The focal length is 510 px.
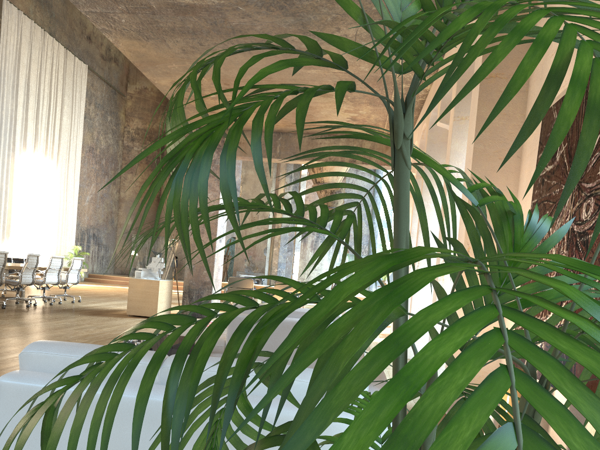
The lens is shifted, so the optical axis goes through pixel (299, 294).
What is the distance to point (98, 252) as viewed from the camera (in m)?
23.2

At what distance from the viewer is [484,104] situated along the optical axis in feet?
13.6

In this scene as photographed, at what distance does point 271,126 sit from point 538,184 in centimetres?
338

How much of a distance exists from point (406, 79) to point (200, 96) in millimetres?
7129

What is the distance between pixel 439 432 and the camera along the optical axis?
973 millimetres

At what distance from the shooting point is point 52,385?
1.82 ft

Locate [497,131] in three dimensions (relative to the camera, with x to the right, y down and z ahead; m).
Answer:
(1.59, -1.31, 4.13)

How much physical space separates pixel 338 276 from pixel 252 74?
7.65 m

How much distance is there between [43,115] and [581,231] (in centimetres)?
1946

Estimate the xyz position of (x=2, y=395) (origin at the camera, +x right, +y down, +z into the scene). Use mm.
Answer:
(-992, 336, 1718)

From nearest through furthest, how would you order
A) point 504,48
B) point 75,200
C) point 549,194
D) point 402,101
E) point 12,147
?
1. point 504,48
2. point 402,101
3. point 549,194
4. point 12,147
5. point 75,200

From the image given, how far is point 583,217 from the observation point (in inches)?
108

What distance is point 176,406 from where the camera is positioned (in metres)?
0.47

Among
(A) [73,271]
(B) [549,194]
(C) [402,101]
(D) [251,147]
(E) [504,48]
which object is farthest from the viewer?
(A) [73,271]

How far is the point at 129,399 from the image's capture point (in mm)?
1675

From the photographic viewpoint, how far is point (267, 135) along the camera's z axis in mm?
598

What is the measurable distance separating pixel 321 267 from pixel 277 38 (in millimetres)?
22862

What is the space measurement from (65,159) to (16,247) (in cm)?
434

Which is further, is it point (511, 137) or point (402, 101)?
point (511, 137)

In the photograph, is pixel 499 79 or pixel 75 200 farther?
pixel 75 200

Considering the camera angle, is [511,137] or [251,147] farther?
[511,137]

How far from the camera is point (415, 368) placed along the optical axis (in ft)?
0.96

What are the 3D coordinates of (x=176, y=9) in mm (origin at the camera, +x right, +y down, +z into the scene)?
(-1363, -3149, 5690)
